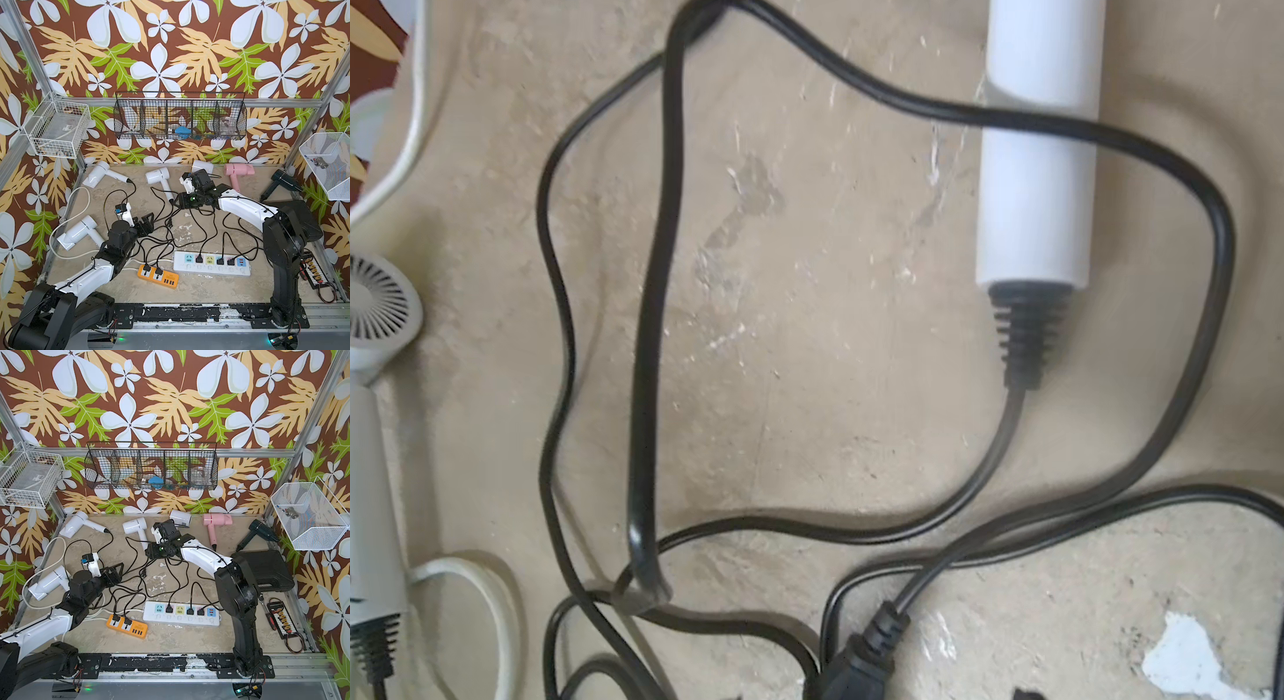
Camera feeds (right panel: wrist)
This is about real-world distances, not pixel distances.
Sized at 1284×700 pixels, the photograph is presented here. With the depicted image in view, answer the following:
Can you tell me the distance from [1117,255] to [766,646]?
181 millimetres

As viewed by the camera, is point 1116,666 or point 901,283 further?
point 901,283

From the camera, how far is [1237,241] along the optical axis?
0.529ft

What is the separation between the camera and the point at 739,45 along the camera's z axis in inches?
11.06

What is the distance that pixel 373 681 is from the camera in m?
0.318

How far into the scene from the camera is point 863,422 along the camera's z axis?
0.216 metres

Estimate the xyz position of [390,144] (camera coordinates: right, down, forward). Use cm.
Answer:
(-29.1, -13.0, 44.9)

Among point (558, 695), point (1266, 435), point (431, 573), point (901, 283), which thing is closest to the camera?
point (1266, 435)

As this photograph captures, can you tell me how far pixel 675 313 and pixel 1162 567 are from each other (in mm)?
213

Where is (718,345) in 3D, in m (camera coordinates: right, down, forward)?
(-0.040, -0.001, 0.259)

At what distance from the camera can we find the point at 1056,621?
16.9 centimetres

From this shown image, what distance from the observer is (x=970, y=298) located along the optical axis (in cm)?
20.1

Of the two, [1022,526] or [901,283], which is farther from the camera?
[901,283]

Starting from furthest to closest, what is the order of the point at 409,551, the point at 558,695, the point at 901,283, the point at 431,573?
the point at 409,551 > the point at 431,573 > the point at 558,695 > the point at 901,283

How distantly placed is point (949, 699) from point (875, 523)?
0.192 ft

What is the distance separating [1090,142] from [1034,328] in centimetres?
5.2

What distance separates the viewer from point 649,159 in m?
0.301

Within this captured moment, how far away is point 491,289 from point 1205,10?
35.5cm

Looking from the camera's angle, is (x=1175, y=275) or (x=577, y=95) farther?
(x=577, y=95)

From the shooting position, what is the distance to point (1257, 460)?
14.9 cm

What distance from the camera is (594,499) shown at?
285 millimetres

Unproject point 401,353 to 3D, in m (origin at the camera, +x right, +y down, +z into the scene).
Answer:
(-0.258, 0.004, 0.398)

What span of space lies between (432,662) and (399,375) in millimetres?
164
